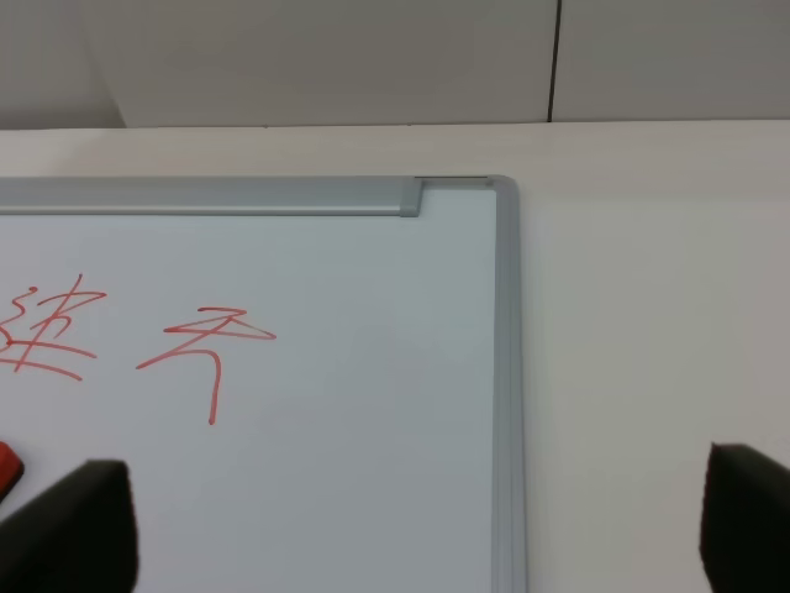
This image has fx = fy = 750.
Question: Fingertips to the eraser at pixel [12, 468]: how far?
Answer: 15.2 inches, roughly.

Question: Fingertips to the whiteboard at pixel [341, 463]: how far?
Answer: 12.4 inches, roughly.

